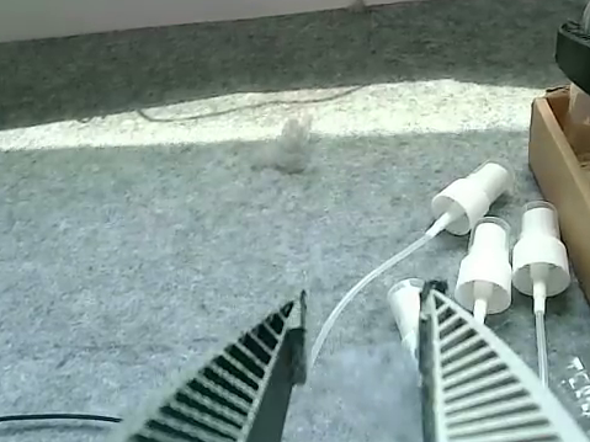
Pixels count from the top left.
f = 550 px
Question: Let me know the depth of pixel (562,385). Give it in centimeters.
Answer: 20.9 centimeters

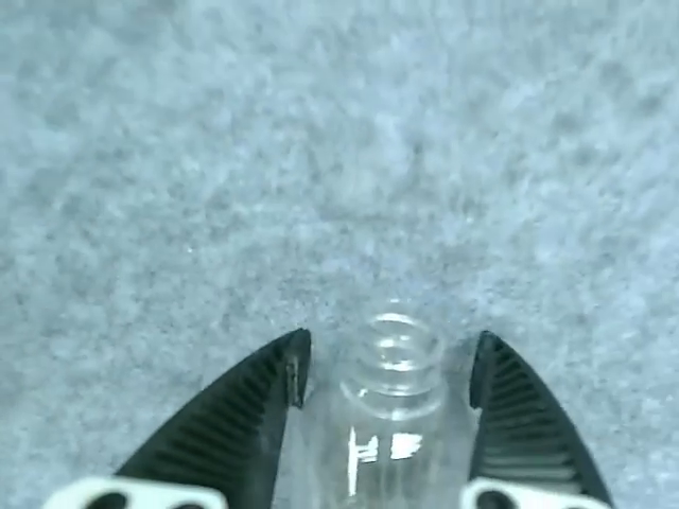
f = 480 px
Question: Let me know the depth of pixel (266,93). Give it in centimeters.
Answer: 10.4 centimeters

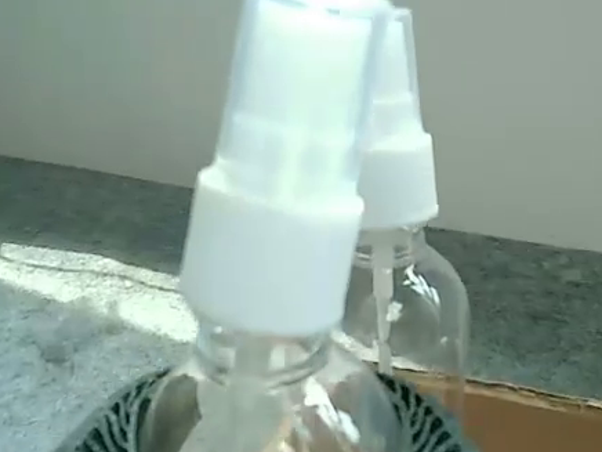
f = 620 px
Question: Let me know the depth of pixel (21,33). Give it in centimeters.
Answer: 45.0 centimeters

